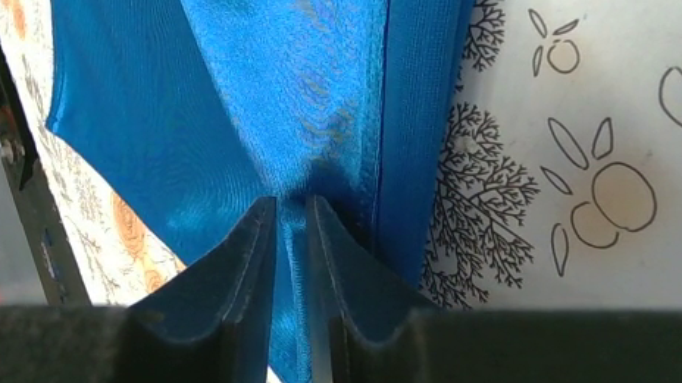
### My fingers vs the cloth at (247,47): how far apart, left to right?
0.5 inches to the left

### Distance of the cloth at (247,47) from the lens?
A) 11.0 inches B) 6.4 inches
B

